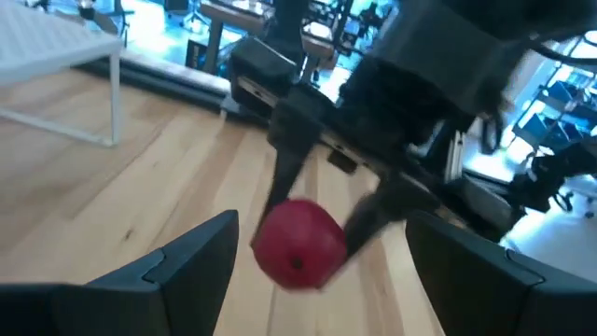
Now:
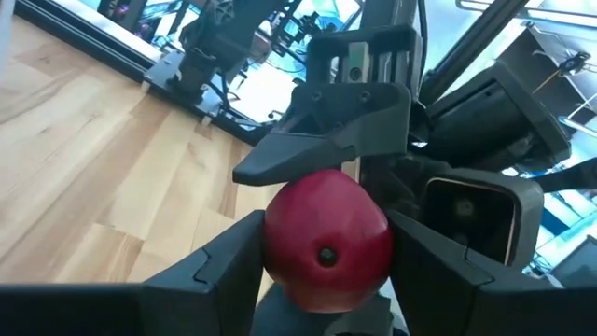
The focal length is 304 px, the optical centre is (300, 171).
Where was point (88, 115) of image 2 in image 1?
[183, 147]
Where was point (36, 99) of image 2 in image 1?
[147, 142]
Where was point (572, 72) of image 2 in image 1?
out of view
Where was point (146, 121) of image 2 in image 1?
[229, 143]
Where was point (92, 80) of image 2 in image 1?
[183, 119]
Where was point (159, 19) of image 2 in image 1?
hidden
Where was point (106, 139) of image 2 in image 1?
[200, 163]
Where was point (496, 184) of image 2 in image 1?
moved
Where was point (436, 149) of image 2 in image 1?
moved
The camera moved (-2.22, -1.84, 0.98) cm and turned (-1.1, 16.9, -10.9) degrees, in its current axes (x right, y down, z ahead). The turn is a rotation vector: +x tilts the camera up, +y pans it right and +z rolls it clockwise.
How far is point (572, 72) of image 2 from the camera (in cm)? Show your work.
Match in image 1: out of view, so can't triangulate
Depth by eye ≈ 425.1 cm
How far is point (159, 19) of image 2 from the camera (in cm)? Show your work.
Match in image 1: hidden, so can't triangulate
Depth by eye ≈ 229.1 cm
